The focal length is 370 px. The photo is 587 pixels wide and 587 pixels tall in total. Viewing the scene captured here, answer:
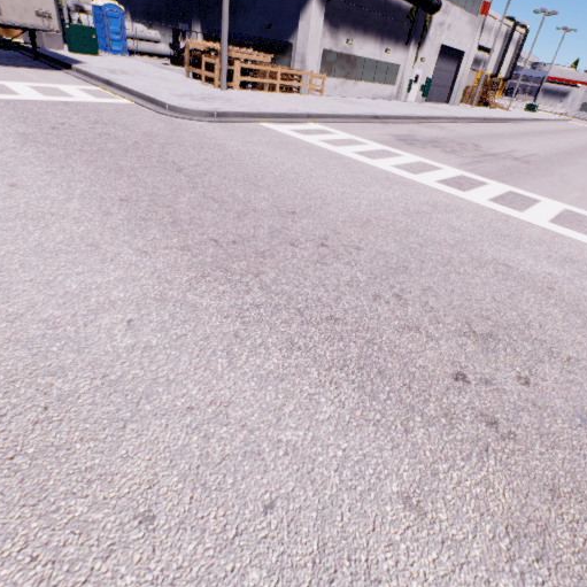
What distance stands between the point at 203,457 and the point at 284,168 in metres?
7.02

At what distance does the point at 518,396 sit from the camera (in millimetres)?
3210

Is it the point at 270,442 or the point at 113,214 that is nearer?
the point at 270,442

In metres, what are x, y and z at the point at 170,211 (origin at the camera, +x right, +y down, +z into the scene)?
(-1.80, -1.22, 5.52)

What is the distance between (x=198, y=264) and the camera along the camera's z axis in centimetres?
439

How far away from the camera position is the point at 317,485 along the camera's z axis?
7.83 ft

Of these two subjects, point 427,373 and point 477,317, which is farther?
point 477,317

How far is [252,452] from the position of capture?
2528 millimetres

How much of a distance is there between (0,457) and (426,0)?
31.6 m

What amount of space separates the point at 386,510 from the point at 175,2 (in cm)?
3575

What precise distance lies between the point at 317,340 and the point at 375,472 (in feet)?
4.33

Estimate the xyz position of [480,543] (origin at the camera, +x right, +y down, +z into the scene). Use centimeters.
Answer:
(112, 149, 219)

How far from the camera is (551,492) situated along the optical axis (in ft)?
8.20

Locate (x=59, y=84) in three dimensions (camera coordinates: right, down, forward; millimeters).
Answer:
(-8136, -7329, 13107)

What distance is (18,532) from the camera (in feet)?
6.70

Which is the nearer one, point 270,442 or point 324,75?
point 270,442

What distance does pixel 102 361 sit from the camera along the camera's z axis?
9.95ft

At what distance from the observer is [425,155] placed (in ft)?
39.2

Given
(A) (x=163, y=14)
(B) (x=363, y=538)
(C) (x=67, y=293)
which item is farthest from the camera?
(A) (x=163, y=14)

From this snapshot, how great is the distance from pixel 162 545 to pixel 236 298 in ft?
7.48

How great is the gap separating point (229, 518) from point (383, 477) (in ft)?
3.30

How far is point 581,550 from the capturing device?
2206 mm

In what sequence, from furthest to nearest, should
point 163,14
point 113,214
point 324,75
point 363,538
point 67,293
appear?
point 163,14 → point 324,75 → point 113,214 → point 67,293 → point 363,538
